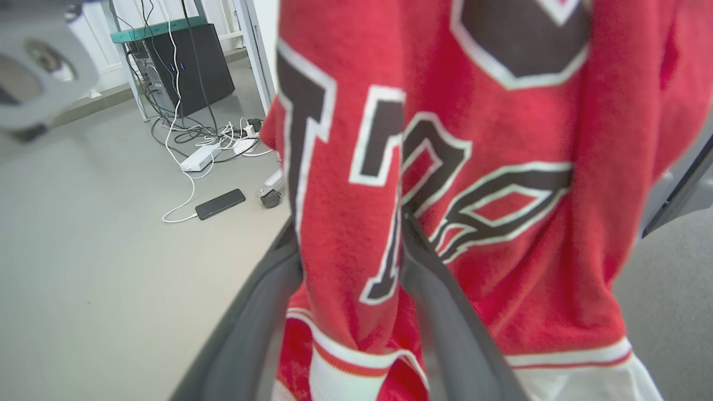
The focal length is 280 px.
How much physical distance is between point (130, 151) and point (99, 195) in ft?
1.27

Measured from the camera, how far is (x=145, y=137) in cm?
145.7

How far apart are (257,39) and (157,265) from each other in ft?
2.27

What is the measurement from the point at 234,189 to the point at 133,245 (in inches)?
13.90

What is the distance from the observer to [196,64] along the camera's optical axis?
5.276ft

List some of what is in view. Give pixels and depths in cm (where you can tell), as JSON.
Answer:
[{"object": "grey upholstered seat", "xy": [668, 301]}, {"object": "red fabric jersey", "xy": [501, 268]}, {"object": "grey floor", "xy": [111, 289], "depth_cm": 69.1}, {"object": "flat black phone", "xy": [220, 204], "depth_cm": 93.3}, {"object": "white power strip", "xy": [195, 160], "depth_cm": 115.8}, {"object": "black box-shaped computer case", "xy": [189, 61], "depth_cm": 153.5}]

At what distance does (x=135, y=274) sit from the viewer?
72.6 centimetres

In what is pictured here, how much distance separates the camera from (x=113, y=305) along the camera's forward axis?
651 mm

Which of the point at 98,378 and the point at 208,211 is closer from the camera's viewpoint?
the point at 98,378

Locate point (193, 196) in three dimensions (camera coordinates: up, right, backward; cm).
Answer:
(0.3, -59.3, -99.1)

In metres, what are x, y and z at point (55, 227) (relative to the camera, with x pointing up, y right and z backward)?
(-0.107, -1.069, -0.917)

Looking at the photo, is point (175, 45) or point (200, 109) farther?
point (200, 109)

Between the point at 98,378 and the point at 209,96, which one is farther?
the point at 209,96

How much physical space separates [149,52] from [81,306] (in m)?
1.22

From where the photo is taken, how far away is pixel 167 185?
1.07 meters

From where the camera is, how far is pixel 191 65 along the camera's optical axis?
1.55 meters

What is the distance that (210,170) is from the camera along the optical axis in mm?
1131

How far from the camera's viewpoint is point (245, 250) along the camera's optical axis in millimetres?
765
